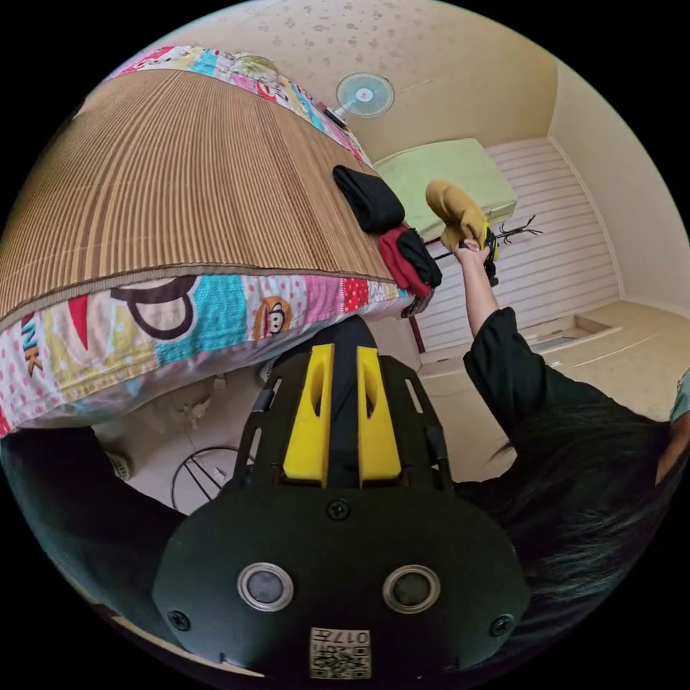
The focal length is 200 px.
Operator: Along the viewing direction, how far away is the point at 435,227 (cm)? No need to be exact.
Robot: That's 169 centimetres.
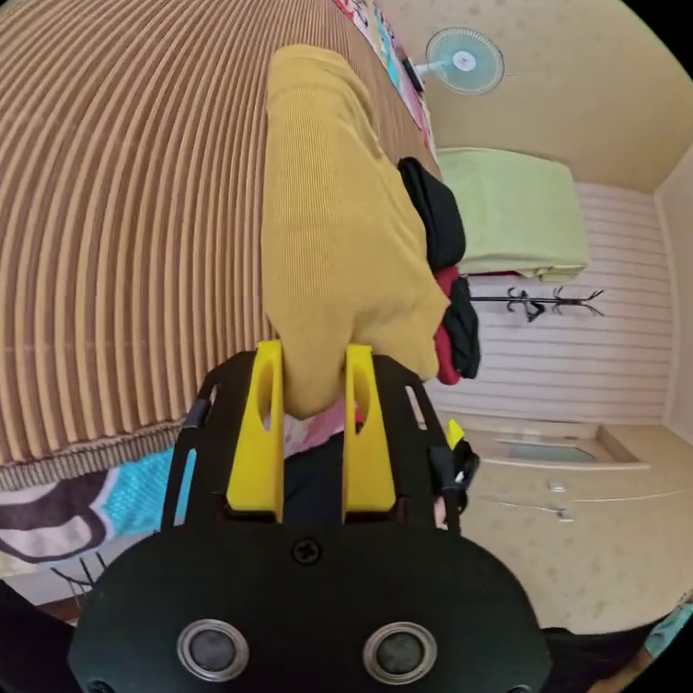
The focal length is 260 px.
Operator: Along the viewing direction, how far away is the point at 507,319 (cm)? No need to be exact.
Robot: That's 199 centimetres.
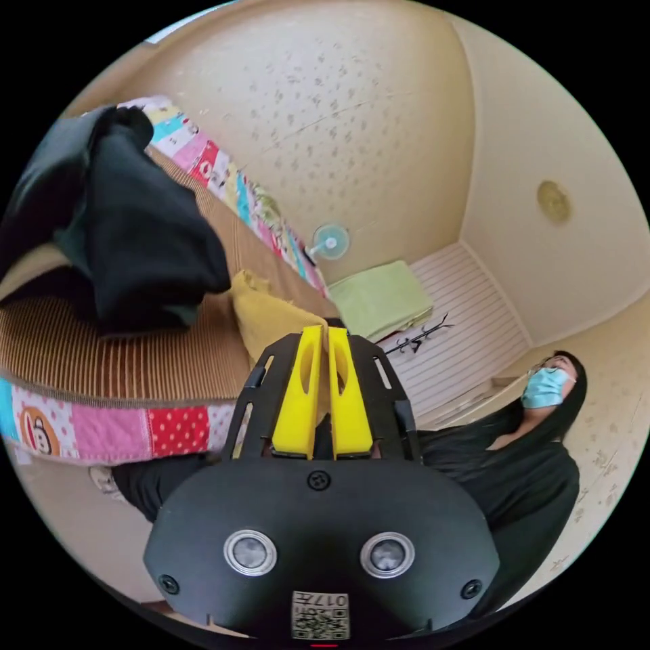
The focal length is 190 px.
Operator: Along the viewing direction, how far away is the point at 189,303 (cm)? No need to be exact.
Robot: That's 27 centimetres.
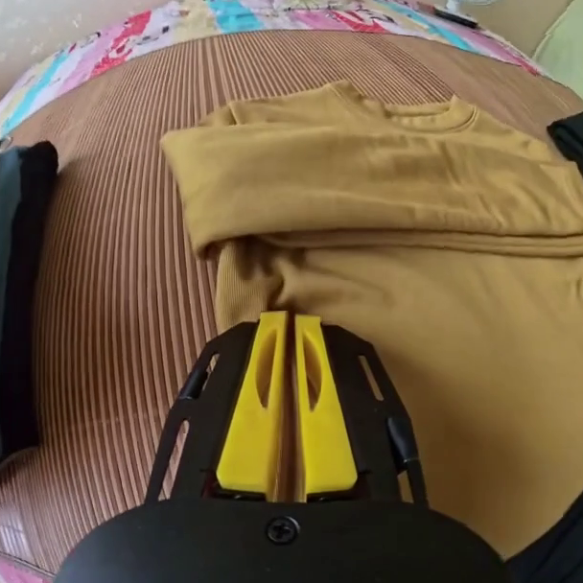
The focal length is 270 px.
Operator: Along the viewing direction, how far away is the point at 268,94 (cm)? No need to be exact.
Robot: That's 31 centimetres.
